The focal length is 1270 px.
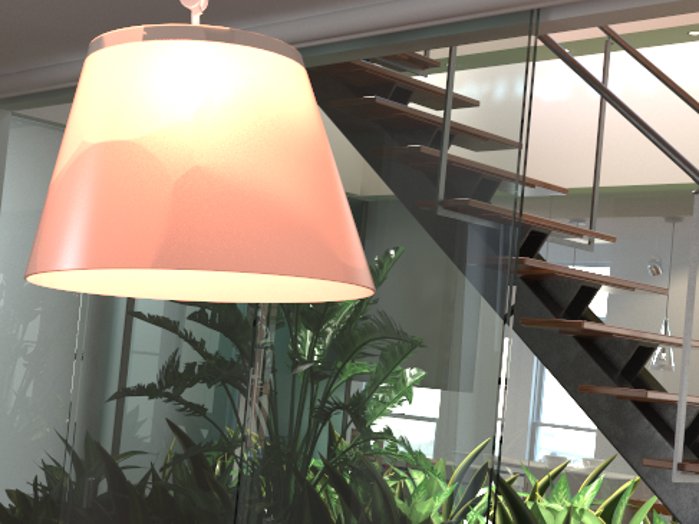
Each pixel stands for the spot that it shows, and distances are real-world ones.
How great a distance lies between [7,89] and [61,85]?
0.96 feet

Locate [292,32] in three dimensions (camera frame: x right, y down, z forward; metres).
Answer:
(-0.17, -0.67, 3.75)

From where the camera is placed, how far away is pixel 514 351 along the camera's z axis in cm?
621

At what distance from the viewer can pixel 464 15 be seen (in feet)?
11.0

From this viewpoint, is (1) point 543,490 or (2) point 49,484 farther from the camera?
(1) point 543,490

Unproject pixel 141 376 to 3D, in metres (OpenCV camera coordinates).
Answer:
(-0.69, 0.38, 4.19)

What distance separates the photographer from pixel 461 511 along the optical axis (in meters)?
3.24

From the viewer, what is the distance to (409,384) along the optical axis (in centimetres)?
341

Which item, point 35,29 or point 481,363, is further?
point 35,29

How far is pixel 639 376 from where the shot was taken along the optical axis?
3.73 metres

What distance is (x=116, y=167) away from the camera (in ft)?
3.78

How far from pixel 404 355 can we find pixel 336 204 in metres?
2.24

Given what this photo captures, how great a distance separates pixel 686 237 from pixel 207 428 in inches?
105

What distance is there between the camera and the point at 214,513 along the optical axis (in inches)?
152

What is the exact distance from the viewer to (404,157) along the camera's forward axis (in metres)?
3.52

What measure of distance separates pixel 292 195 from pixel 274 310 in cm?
264

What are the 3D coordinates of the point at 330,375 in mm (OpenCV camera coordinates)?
(-54, 322, 3606)

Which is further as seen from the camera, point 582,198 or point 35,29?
point 582,198

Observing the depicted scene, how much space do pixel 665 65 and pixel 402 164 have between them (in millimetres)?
2557

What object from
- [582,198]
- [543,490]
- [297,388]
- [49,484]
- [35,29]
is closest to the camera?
[297,388]

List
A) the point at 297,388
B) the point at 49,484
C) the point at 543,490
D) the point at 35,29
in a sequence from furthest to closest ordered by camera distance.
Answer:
the point at 543,490
the point at 49,484
the point at 35,29
the point at 297,388

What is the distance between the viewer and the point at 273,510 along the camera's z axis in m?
3.69

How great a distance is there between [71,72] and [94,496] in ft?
4.93
